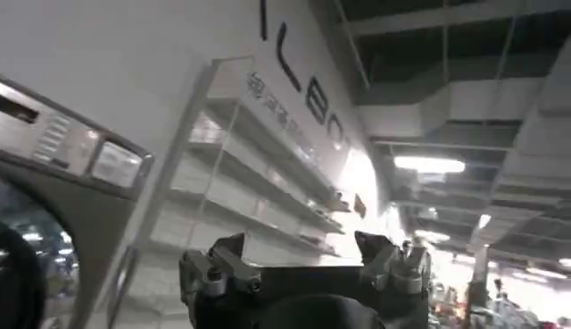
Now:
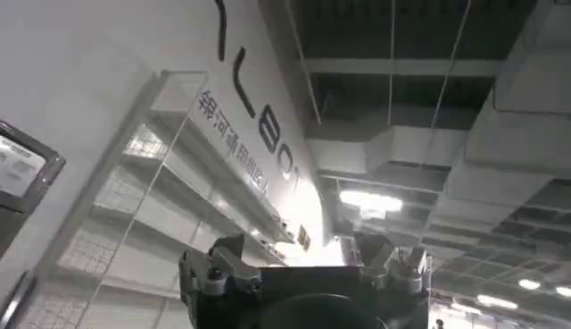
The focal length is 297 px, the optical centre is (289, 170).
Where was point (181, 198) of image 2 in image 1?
[241, 177]
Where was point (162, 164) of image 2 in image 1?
[223, 149]
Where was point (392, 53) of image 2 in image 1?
[445, 1]
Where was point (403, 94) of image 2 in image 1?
[461, 45]
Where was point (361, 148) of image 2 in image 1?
[415, 110]
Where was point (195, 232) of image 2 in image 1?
[257, 207]
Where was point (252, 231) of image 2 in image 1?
[307, 203]
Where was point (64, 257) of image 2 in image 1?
[154, 233]
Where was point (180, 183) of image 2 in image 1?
[239, 163]
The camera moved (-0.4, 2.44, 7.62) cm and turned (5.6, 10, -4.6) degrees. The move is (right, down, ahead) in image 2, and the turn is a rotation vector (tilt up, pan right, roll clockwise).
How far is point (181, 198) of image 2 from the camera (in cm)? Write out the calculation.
Same point in image 1: (241, 177)
Lens distortion: small
Corrected for the turn = (241, 177) rotated by (-5.6, -10, 4.6) degrees = (184, 201)
Parallax in x = 184 - 181 = 3 px, too small to triangulate
Estimated depth ≈ 222.1 cm
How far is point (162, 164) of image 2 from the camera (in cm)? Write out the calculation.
Same point in image 1: (223, 149)
Lens distortion: small
Corrected for the turn = (223, 149) rotated by (-5.6, -10, 4.6) degrees = (167, 170)
Parallax in y = 170 - 164 = 6 px, too small to triangulate
Estimated depth ≈ 161.8 cm
